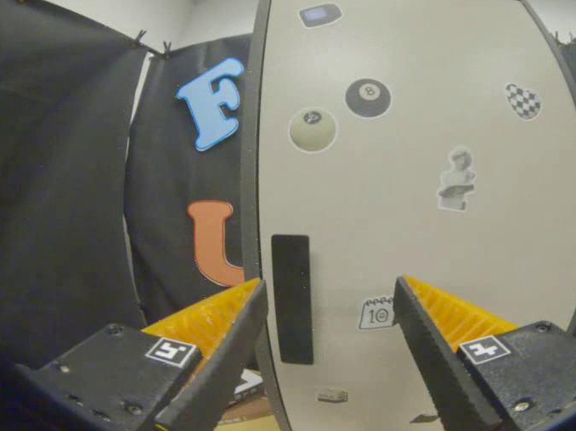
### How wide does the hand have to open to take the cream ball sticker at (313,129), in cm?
Around 4.3 cm.

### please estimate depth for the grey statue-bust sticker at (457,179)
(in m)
Around 0.221 m.

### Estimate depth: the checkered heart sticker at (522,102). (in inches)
Around 8.6 in.

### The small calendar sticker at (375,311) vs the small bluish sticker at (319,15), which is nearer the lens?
The small calendar sticker.

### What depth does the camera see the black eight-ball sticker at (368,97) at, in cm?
Around 24.1 cm.

